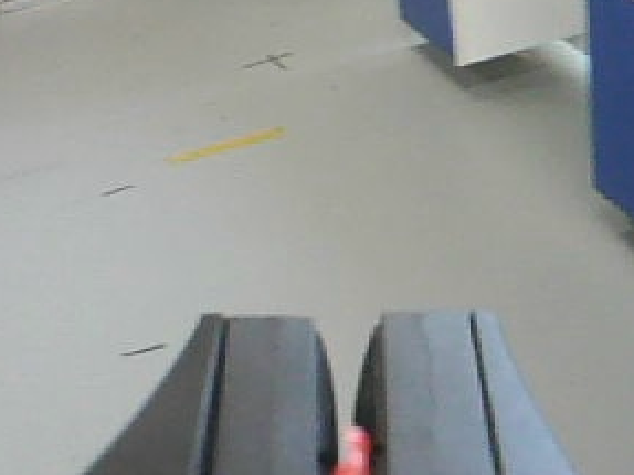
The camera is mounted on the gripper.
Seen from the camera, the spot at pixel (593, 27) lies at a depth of 71.7 in.
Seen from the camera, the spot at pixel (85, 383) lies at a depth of 73.9 in.
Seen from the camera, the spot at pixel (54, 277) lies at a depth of 85.7 in.
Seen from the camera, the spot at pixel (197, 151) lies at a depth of 100.5 in.
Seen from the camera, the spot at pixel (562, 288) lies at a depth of 75.0 in.
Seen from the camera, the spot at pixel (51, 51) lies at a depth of 127.9 in.
